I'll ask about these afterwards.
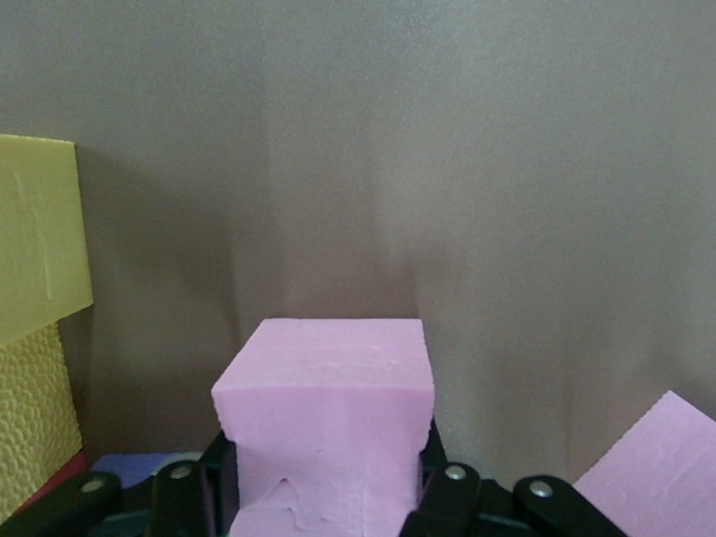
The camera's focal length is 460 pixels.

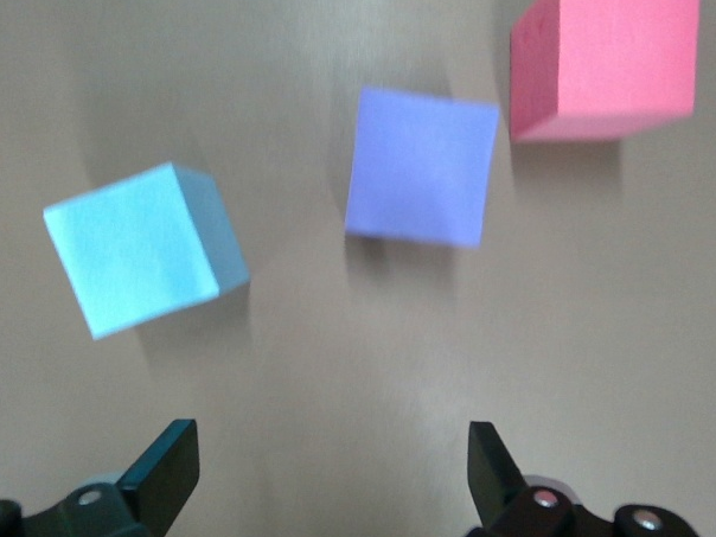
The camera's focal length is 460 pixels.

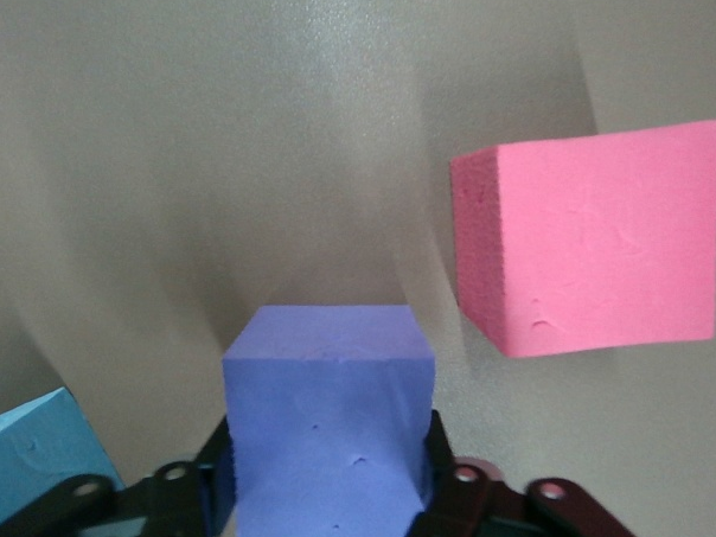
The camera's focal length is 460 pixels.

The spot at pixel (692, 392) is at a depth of 19.3cm.
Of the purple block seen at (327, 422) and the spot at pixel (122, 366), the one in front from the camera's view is the purple block seen at (327, 422).
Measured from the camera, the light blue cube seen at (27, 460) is 16.0cm away.
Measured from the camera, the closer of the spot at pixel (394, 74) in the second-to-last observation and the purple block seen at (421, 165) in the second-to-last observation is the purple block seen at (421, 165) in the second-to-last observation.
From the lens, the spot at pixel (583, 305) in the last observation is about 12.6cm away.
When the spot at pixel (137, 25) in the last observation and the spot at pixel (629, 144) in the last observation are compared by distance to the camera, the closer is the spot at pixel (629, 144) in the last observation.
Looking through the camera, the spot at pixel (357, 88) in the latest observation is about 17.3cm away.
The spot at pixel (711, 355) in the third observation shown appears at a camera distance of 19.0cm.
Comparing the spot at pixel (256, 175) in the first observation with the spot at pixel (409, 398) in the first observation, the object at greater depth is the spot at pixel (256, 175) in the first observation.
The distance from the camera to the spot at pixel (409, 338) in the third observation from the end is 15.2cm.
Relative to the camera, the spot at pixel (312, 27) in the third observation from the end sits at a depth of 16.0cm.
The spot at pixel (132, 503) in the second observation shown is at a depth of 11.0cm.
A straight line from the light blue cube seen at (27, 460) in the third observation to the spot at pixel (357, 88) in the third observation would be 17.8cm long.
